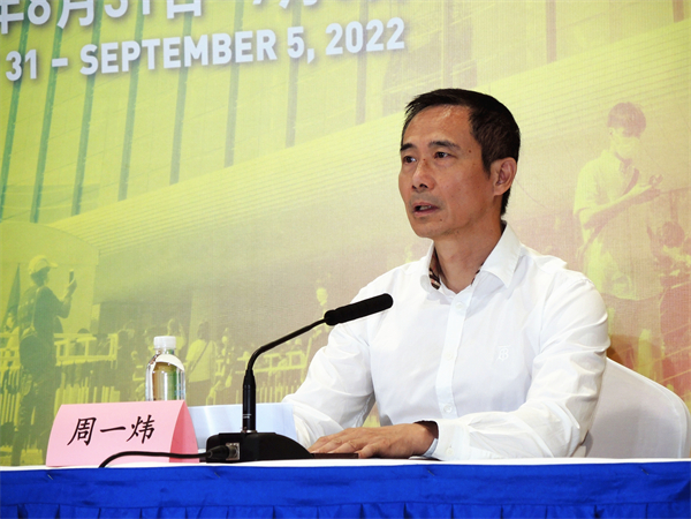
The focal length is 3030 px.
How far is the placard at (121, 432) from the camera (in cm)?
444.3
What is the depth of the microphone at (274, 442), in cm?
446.6
